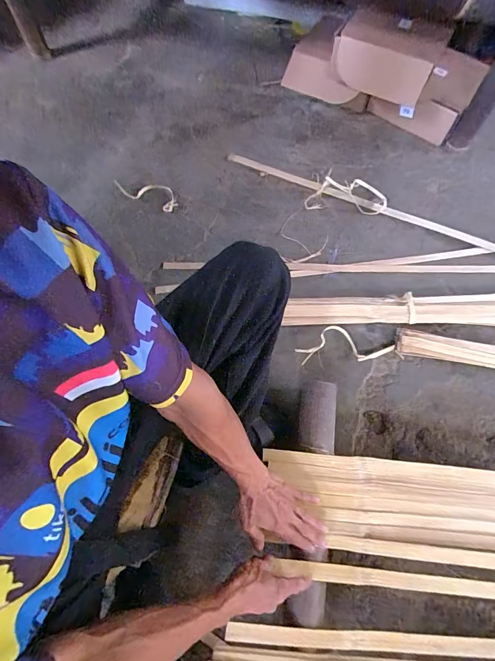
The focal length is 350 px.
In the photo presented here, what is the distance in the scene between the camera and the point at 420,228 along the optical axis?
2.956ft

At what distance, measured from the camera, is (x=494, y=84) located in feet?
2.964

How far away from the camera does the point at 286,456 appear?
0.601 m

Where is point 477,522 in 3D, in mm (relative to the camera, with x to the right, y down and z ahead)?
(380, 318, 587)

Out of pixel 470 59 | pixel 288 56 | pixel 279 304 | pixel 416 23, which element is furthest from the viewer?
pixel 288 56

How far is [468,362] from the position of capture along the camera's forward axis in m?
0.743

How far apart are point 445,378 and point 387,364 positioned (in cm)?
11.7

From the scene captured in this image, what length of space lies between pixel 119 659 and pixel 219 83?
52.72 inches

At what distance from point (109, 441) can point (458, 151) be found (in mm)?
1166

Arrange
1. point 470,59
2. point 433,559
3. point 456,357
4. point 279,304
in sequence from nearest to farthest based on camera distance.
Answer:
point 279,304 → point 433,559 → point 456,357 → point 470,59

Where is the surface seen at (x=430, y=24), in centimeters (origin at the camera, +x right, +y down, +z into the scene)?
(43.3, -72.3, 83.8)

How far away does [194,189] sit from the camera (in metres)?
1.014

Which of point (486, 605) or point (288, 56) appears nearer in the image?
point (486, 605)

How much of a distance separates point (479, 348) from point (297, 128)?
0.848 m

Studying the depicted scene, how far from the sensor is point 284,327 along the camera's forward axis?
793mm

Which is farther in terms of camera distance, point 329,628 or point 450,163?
point 450,163

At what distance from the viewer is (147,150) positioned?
1089 mm

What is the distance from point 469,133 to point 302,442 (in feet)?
3.201

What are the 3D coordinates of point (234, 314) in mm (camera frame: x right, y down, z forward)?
(-17, -20, 456)

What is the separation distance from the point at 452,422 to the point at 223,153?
911 millimetres

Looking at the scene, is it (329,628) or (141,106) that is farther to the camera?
(141,106)

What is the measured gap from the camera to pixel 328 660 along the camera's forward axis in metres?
0.490

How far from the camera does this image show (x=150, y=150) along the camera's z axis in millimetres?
1090
